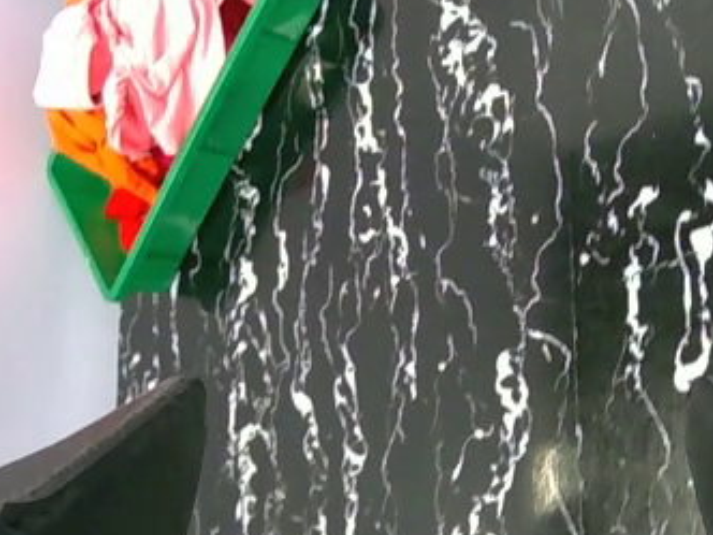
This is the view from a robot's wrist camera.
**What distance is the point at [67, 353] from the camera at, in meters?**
approximately 0.975m

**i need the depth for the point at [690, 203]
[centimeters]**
approximately 47.1cm

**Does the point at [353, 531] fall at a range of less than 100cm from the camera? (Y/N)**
Y

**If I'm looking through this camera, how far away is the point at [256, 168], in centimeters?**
approximately 80.1cm

